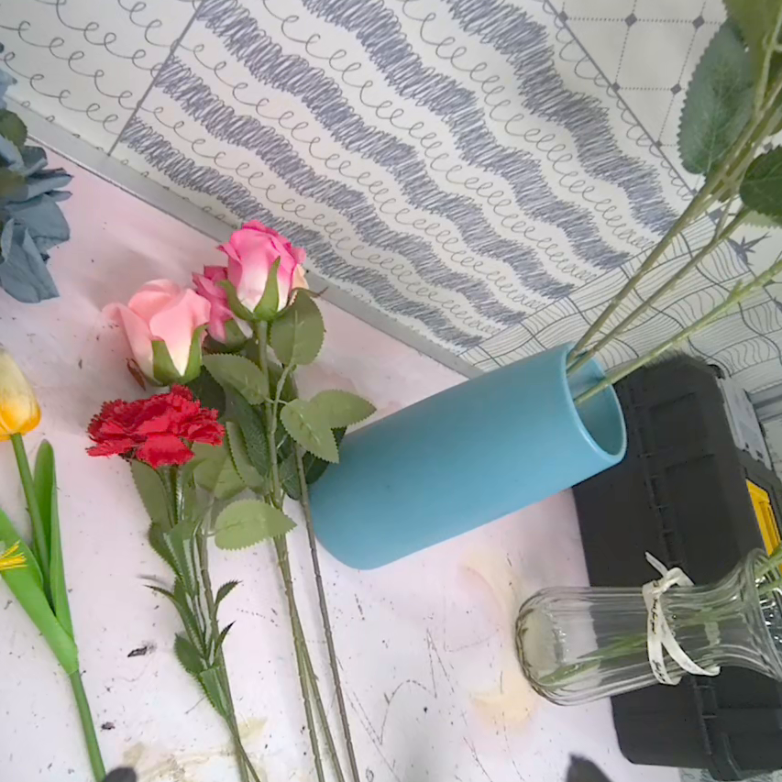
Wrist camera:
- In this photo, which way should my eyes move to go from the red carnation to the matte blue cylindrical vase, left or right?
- Right.
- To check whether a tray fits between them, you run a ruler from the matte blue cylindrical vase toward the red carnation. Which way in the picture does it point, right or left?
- Left.
